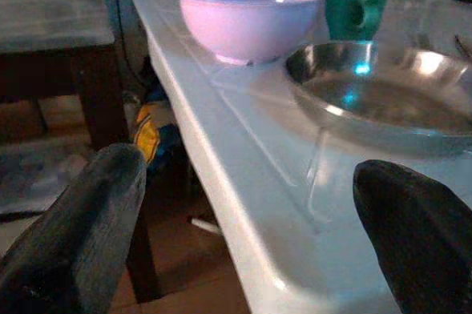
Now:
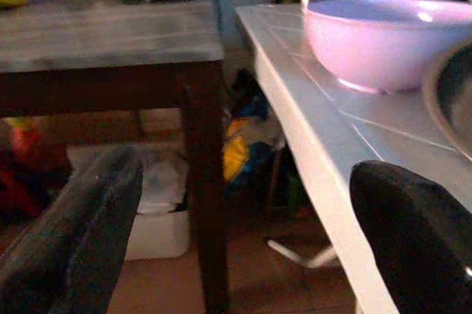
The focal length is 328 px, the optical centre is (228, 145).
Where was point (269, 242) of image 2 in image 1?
[193, 220]
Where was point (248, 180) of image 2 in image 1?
[165, 163]
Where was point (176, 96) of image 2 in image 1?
[71, 83]
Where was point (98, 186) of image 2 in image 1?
on the gripper
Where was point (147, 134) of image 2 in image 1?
[52, 129]
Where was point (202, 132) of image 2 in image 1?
[104, 117]
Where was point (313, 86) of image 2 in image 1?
[194, 62]
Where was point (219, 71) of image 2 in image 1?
[113, 56]
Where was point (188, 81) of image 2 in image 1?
[81, 66]
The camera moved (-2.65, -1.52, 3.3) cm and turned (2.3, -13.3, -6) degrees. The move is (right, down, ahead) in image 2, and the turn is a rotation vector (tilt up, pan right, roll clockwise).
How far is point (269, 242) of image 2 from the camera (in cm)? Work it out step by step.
In image 1: (193, 220)
Lens distortion: small
With the camera's turn undone = (193, 220) rotated by (-2.3, 13.3, 6) degrees = (261, 234)
Shift in x = 261 - 269 = -8 px, too small to triangulate
Estimated depth ~ 100.7 cm
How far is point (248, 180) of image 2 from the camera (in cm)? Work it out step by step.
In image 1: (165, 163)
Lens distortion: small
With the camera's turn undone = (165, 163) rotated by (-2.3, 13.3, 6) degrees = (240, 173)
Shift in x = 240 - 248 = -8 px, too small to triangulate
Estimated depth ~ 90.1 cm
